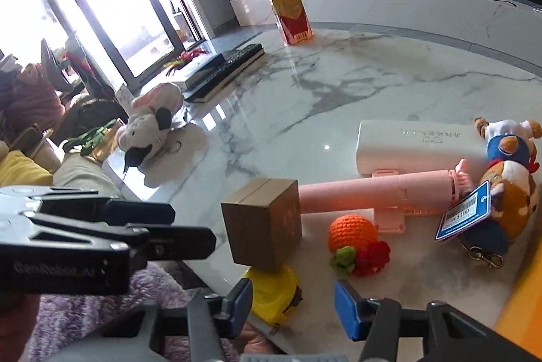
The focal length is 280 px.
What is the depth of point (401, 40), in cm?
45.9
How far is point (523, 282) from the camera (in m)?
0.159
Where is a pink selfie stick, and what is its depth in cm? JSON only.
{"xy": [393, 195], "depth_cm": 22.7}
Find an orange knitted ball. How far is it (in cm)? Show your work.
Location: (350, 230)
Opposite edges: (328, 235), (376, 229)
Apparent size = √((376 - 328)² + (235 - 229)²) = 48 px
True size ≈ 3.9 cm
Depth = focal length · true size / apparent size = 280 · 3.9 / 48 = 22.8 cm
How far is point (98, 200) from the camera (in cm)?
15.6
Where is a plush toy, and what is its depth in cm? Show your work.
Location: (358, 252)
Opposite edges: (359, 215), (359, 276)
Apparent size = 276 - 215 = 61 px
True size ≈ 4.8 cm
Depth = focal length · true size / apparent size = 280 · 4.8 / 61 = 22.0 cm
